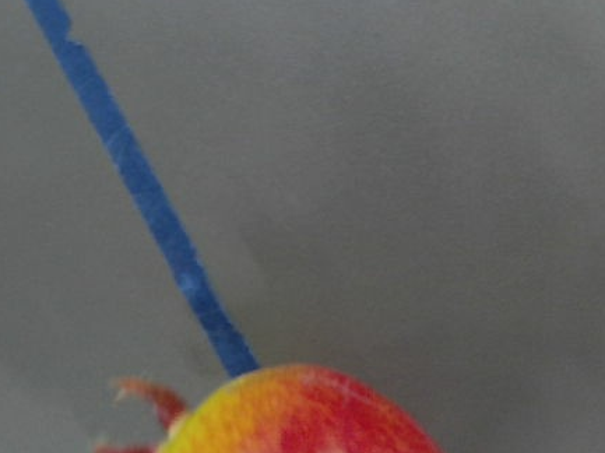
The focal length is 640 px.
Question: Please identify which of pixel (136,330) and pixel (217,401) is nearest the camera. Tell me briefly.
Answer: Going with pixel (217,401).

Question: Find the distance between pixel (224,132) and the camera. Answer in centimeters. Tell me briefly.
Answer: Roughly 18.5 cm from the viewpoint.

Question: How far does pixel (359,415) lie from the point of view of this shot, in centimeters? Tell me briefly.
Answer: About 16.3 cm from the camera.

